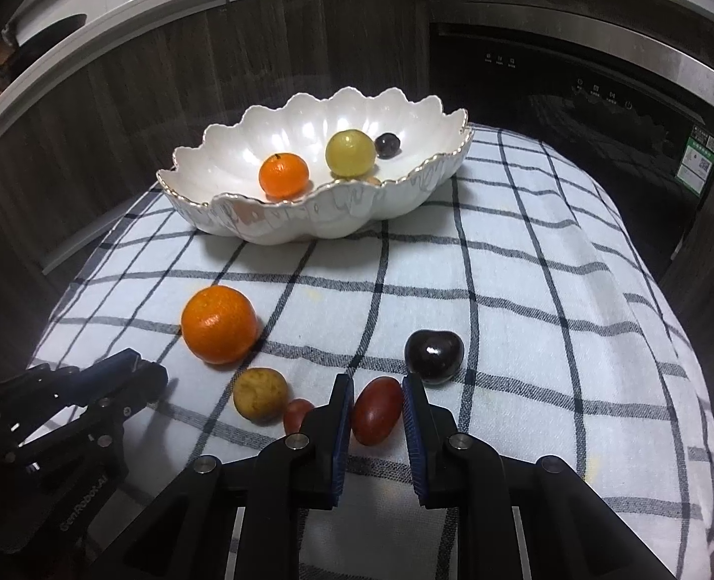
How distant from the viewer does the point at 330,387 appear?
149 millimetres

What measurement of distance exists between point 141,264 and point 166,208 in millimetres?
97

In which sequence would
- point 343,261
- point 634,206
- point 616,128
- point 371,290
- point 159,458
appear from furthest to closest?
1. point 634,206
2. point 616,128
3. point 343,261
4. point 371,290
5. point 159,458

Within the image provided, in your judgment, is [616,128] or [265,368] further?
[616,128]

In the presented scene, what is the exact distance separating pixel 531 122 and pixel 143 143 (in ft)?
2.303

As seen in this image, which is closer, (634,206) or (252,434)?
(252,434)

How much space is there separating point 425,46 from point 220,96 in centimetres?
44.5

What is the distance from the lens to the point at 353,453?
0.408 feet

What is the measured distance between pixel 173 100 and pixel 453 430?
0.629 metres

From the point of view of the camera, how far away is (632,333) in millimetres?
124

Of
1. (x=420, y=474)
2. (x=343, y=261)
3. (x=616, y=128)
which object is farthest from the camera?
(x=616, y=128)

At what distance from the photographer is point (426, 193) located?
194 mm

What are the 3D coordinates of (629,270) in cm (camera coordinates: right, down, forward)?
(20.7, -1.7, 16.8)

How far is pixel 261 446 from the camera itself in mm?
129

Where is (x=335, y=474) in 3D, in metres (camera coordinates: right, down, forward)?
(-0.006, 0.046, 0.068)

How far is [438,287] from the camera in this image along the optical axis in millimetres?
188

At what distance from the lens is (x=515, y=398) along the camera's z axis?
0.429 feet

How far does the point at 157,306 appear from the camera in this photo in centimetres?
20.3

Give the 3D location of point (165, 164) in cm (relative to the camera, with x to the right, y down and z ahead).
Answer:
(-37.9, -24.8, 48.6)

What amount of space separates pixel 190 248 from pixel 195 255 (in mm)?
14

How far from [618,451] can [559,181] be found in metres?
0.275

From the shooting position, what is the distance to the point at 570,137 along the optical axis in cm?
35.5
